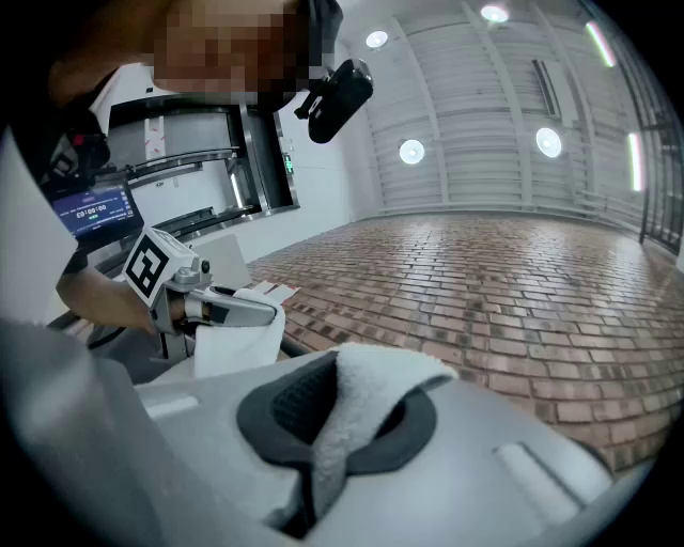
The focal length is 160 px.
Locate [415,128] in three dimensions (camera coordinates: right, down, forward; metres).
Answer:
(1.826, -3.617, 3.043)

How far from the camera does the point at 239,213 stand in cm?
205.1

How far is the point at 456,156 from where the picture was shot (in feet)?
9.37

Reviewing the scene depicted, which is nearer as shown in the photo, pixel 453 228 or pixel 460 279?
pixel 460 279

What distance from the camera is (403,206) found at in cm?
402.5

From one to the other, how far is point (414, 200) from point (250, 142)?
12.837 feet

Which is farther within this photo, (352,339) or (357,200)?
(357,200)

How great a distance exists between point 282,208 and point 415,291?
2502 mm

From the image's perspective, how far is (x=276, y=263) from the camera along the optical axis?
167.1 cm

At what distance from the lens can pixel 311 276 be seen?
1.09 metres

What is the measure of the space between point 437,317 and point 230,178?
9.651 feet

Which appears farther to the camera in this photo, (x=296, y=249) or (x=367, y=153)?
(x=367, y=153)

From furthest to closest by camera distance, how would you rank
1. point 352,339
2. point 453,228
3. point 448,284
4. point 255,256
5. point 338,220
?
point 338,220, point 255,256, point 453,228, point 448,284, point 352,339

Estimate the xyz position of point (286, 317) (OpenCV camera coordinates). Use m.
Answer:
(-0.245, 0.200, 0.678)

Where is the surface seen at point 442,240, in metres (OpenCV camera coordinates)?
(0.886, -0.279, 1.275)

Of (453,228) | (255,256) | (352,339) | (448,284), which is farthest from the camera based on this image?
(255,256)

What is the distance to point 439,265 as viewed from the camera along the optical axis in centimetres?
86.4

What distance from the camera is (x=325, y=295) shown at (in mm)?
805

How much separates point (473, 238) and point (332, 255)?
128.9cm

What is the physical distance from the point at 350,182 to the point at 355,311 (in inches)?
155.90

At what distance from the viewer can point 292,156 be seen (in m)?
2.52

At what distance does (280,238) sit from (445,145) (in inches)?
169.34

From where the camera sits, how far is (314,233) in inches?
120.82
